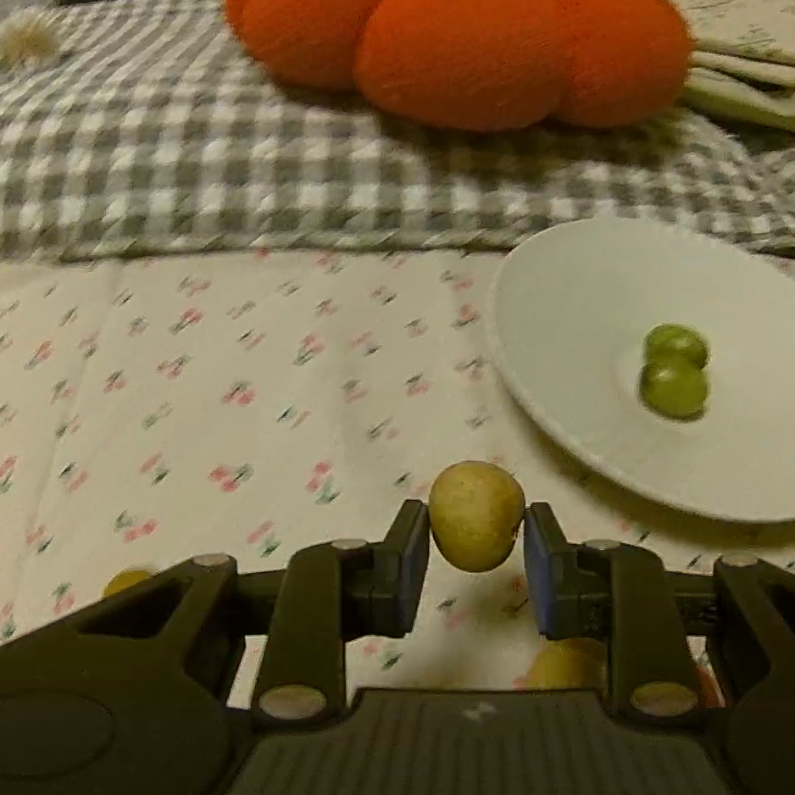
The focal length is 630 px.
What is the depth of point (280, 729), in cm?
5.7
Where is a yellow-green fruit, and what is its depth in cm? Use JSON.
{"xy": [474, 496], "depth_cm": 14.2}
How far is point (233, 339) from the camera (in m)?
0.299
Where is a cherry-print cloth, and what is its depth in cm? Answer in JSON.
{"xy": [26, 435], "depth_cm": 23.7}
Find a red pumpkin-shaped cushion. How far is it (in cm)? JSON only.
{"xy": [445, 37], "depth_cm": 31.8}
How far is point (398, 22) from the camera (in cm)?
31.6
